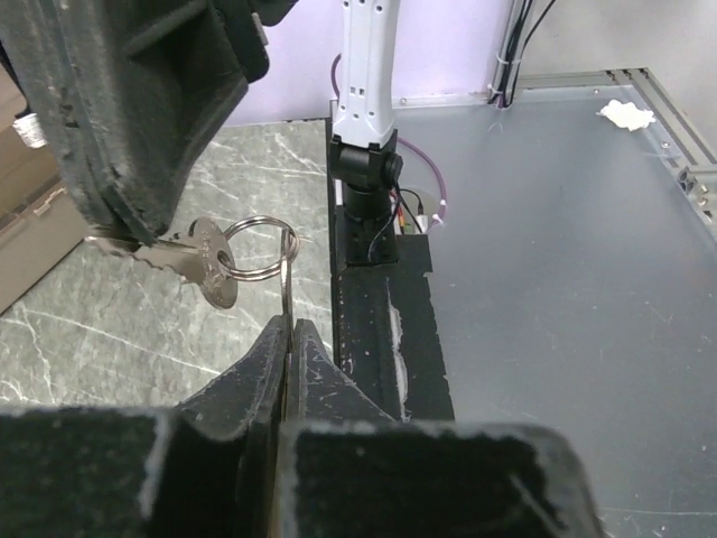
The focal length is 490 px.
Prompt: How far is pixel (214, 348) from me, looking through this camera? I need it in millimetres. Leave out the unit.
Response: 577

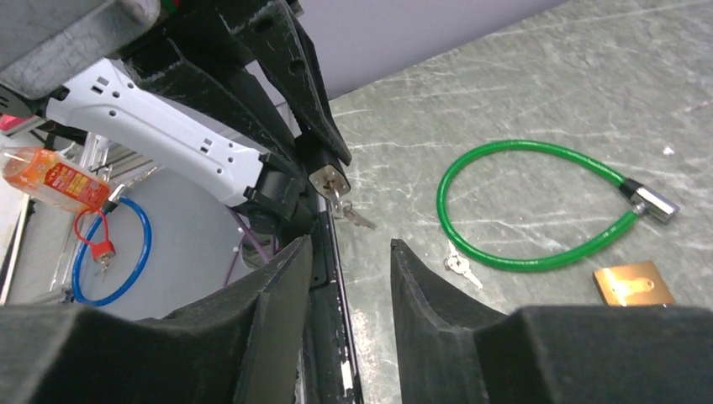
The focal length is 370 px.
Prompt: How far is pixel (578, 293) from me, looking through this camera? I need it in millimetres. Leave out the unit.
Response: 395

